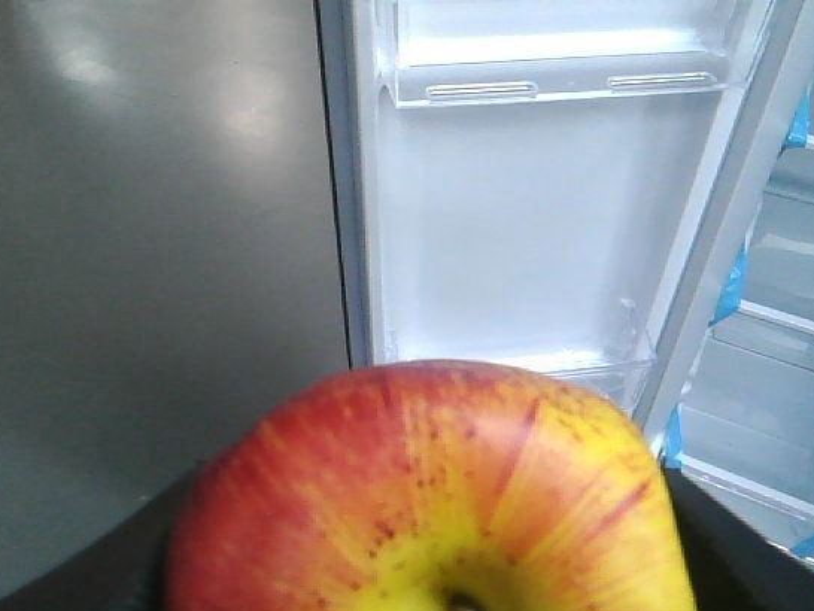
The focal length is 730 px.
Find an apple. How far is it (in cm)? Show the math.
Location: (437, 537)
Opposite edges: (172, 537), (677, 537)
Size in the image = 677 - 172 = 505 px
Actual size ≈ 6.1 cm
Distance from the camera = focal length · actual size / size in the image = 730 · 6.1 / 505 = 8.8 cm
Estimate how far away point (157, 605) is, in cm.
8.4
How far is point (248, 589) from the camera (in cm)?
8.3
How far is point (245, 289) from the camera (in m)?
1.669
